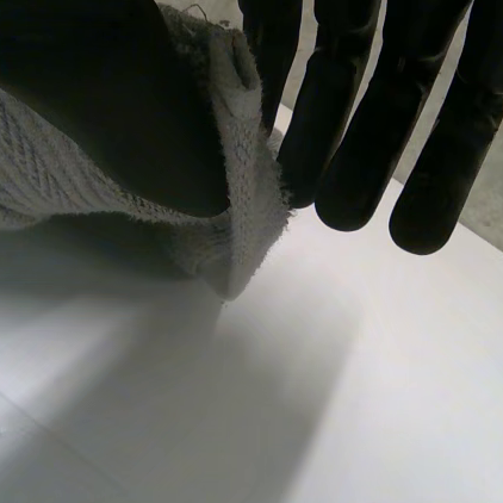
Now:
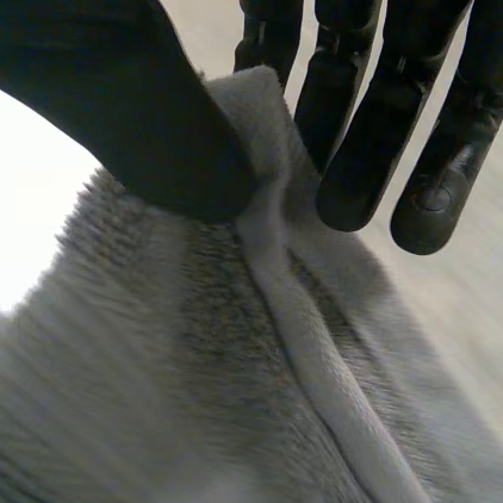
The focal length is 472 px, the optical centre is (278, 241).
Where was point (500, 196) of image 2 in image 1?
out of view
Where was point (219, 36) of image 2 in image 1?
out of view
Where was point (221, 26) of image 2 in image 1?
out of view
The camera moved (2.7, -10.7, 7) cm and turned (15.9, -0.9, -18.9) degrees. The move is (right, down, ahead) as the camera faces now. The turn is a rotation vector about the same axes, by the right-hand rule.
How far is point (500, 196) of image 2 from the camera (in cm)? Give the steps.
Same point in image 1: out of view, so can't triangulate
Estimated depth ≈ 50.8 cm
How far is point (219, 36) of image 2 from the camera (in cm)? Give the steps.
Same point in image 1: out of view, so can't triangulate
Estimated depth ≈ 66.7 cm
